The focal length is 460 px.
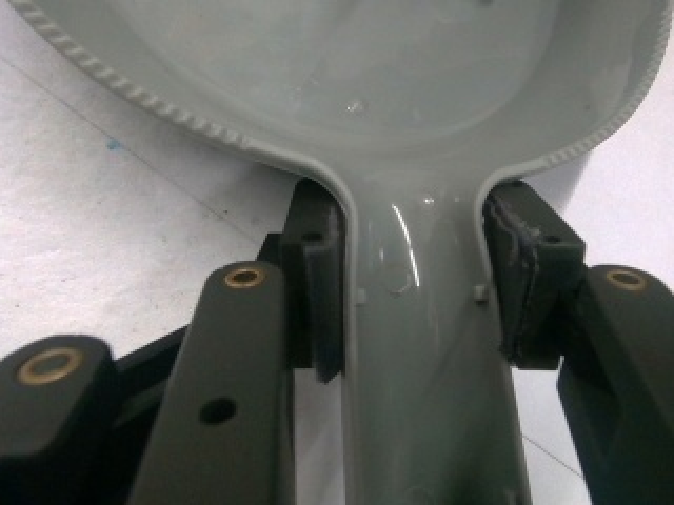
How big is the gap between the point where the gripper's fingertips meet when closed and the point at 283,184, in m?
0.029

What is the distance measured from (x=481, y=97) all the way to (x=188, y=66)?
2.93 inches

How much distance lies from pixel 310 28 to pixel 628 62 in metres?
0.084

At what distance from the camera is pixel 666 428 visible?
4.7 centimetres

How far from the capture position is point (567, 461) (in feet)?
0.366

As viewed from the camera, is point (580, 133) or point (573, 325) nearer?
point (573, 325)

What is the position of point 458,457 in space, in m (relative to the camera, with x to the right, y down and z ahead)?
(0.020, 0.034, 0.073)

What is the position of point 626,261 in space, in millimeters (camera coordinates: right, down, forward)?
(87, 3, 129)

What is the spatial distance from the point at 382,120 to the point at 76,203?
72 millimetres

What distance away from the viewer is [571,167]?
0.133 m

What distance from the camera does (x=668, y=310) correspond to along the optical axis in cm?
6.4

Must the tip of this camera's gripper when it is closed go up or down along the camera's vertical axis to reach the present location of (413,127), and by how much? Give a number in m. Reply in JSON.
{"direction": "up", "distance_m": 0.027}

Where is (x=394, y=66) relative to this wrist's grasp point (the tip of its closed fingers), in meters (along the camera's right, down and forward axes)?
(0.001, -0.044, 0.012)

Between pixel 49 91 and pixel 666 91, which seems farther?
pixel 666 91

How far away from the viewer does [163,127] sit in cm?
11.3

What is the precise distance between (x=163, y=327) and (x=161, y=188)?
32 mm

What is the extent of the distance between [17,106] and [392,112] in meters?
0.086

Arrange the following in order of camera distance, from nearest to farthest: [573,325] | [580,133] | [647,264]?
[573,325] → [580,133] → [647,264]

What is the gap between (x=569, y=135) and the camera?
0.103 meters

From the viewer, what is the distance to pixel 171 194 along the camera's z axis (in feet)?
0.360

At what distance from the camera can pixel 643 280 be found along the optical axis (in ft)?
0.236

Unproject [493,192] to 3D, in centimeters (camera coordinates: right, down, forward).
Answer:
(3.3, -1.2, 9.2)

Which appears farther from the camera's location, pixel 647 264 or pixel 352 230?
pixel 647 264

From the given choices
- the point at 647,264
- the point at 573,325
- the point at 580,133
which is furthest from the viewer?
the point at 647,264

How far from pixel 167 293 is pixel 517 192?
7.9 cm

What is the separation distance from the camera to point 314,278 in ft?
0.254

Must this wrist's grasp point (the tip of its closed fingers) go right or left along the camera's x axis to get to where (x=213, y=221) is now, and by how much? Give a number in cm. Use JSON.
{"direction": "left", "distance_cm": 4.3}
